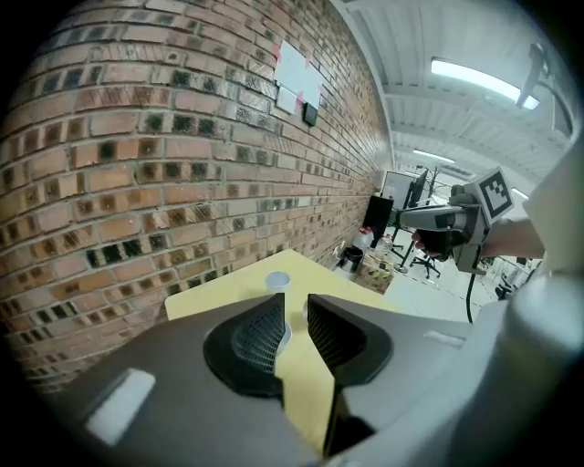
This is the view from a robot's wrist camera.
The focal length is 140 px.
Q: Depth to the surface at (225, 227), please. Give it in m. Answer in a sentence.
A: The surface at (225, 227) lies at roughly 0.437 m from the camera.
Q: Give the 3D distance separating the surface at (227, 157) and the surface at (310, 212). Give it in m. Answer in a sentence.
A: Going straight from the surface at (227, 157) to the surface at (310, 212) covers 0.566 m.
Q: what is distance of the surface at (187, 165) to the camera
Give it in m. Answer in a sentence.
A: Measured from the camera, the surface at (187, 165) is 0.284 m away.
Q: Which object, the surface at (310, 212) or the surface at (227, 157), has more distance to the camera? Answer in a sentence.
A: Given the surface at (310, 212) and the surface at (227, 157), the farther one from the lens is the surface at (310, 212).
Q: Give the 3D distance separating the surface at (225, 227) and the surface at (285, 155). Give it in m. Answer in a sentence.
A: In the real scene, the surface at (225, 227) and the surface at (285, 155) are separated by 0.363 m, point to point.
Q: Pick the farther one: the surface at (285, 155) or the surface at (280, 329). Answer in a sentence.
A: Of the surface at (285, 155) and the surface at (280, 329), the one with the larger depth is the surface at (285, 155).
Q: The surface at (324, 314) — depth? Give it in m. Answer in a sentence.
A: The depth at the surface at (324, 314) is 0.081 m.
